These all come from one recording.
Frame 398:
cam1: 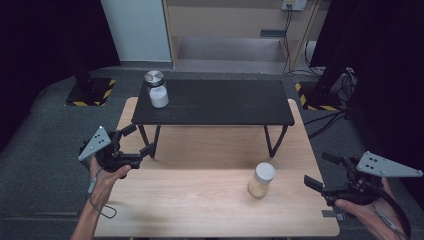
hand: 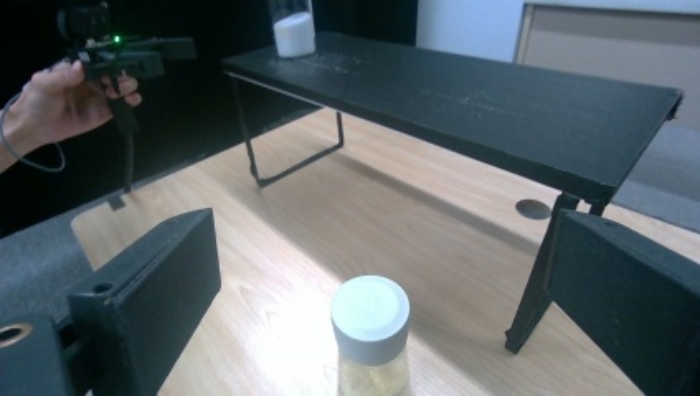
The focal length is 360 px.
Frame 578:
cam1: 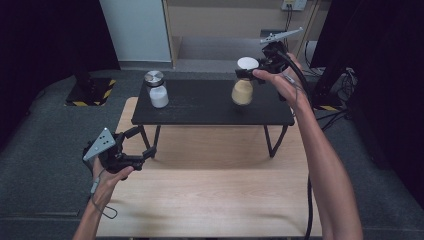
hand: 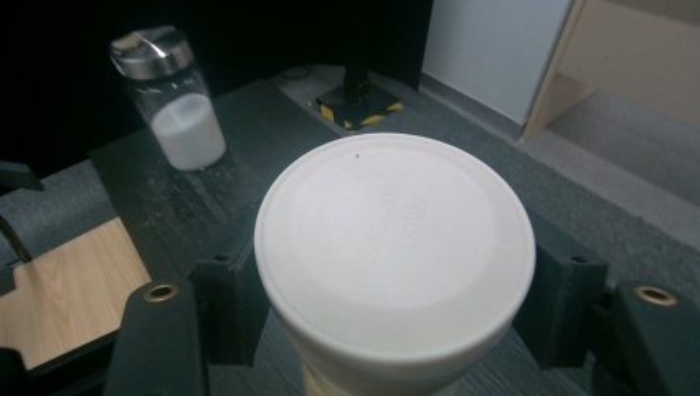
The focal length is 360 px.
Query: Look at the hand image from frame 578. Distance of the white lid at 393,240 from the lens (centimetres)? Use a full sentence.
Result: Along the camera's viewing axis, the white lid at 393,240 is 7.9 cm out.
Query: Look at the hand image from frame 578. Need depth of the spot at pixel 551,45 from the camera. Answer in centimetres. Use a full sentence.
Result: The camera is separated from the spot at pixel 551,45 by 137.0 cm.
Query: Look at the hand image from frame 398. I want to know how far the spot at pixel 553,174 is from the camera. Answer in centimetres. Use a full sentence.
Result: The camera sees the spot at pixel 553,174 at a depth of 29.2 cm.
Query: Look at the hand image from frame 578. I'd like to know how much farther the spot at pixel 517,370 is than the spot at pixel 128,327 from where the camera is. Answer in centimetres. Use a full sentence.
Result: The spot at pixel 517,370 is farther from the camera than the spot at pixel 128,327 by 19.0 cm.
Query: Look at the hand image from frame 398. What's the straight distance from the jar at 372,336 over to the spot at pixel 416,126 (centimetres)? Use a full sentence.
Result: The straight-line distance between the jar at 372,336 and the spot at pixel 416,126 is 21.1 cm.
